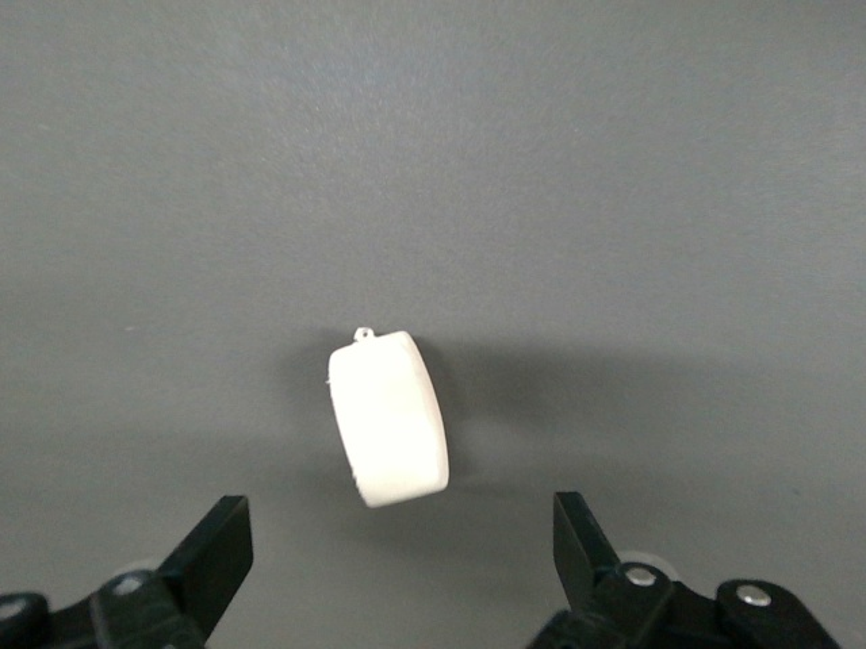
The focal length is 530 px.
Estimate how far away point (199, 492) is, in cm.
23.3
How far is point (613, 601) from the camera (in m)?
0.098
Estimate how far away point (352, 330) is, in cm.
22.2
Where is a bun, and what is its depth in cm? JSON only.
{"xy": [391, 419], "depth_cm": 18.5}
